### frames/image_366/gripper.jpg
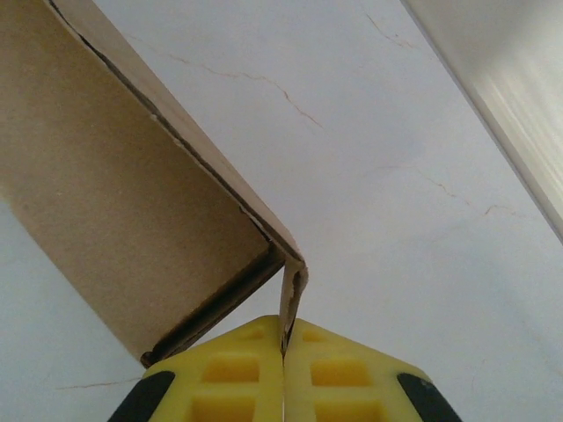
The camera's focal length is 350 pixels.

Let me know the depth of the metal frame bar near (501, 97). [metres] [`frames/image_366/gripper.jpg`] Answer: 0.421
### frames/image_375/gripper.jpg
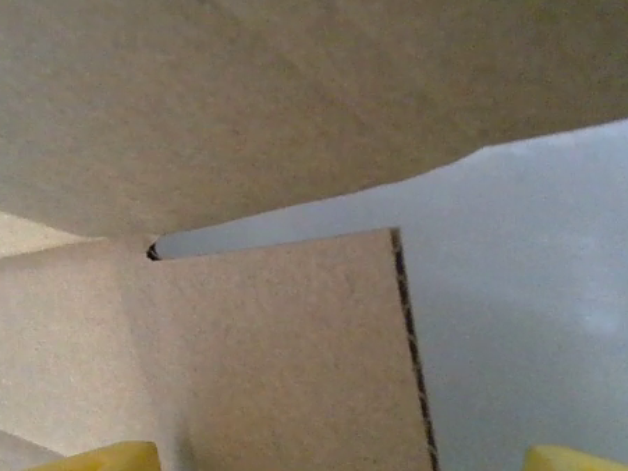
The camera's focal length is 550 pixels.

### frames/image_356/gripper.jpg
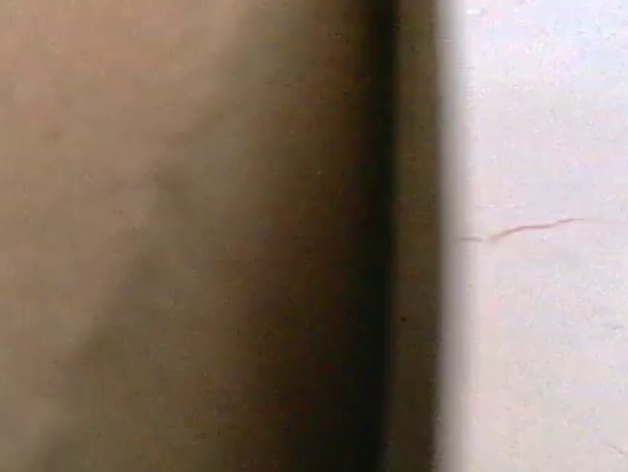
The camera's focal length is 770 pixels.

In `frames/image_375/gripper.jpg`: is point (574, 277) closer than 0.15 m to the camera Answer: yep
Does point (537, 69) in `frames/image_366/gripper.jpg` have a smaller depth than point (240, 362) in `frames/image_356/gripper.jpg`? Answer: nope
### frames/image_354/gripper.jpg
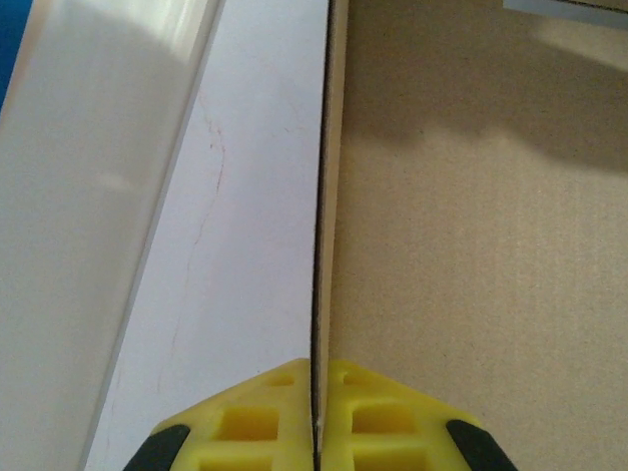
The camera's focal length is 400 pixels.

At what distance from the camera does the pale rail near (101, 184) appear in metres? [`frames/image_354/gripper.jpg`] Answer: 0.354
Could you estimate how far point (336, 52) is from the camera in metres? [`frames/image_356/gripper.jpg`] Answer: 0.267
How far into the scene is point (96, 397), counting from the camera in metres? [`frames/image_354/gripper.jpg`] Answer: 0.390
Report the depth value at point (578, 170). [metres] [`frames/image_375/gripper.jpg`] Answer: 0.119
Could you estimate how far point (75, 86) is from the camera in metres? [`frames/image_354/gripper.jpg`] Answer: 0.318
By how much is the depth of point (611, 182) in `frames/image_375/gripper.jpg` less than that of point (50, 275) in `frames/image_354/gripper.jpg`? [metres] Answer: 0.225
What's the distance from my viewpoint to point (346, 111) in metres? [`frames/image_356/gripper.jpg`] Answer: 0.252
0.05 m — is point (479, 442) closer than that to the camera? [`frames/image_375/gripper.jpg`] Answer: nope
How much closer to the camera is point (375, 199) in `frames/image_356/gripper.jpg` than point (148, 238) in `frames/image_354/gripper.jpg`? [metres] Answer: 0.147
